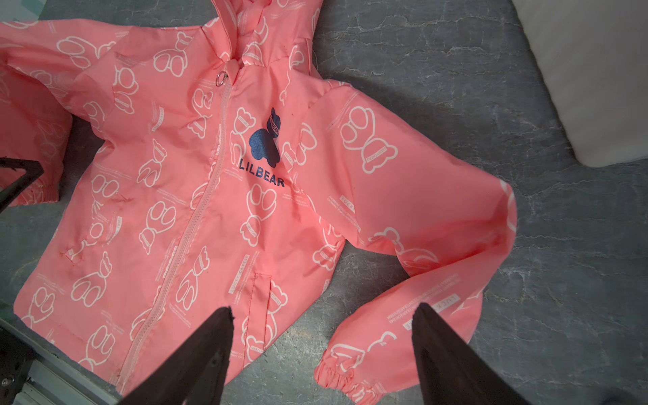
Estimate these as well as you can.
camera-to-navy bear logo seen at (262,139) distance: 28.1 centimetres.
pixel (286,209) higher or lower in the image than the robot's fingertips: Higher.
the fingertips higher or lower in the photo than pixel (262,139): Lower.
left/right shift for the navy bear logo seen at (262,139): Left: 7.3 centimetres.
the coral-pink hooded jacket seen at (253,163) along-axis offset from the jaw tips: 21.3 centimetres.
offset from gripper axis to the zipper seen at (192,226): Left: 16.9 centimetres, down: 7.5 centimetres.
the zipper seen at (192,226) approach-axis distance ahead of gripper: 18.7 centimetres.
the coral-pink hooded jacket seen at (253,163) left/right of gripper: Left.
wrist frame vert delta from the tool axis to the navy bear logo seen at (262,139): Up: 2.4 centimetres.
